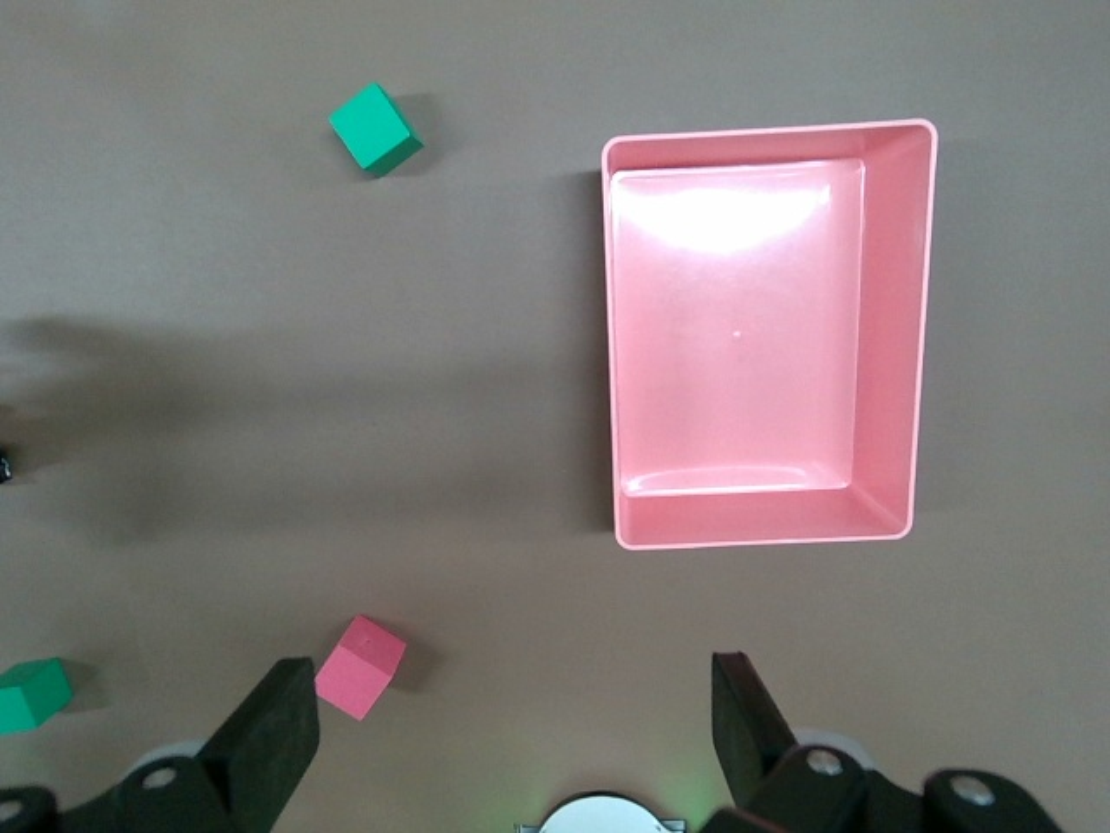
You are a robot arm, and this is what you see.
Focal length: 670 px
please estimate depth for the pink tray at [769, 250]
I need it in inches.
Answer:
About 23 inches
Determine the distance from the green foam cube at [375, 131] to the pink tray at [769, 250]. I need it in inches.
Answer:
About 14 inches
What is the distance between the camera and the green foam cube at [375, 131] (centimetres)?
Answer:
About 53 centimetres
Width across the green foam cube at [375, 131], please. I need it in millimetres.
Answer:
About 52 millimetres
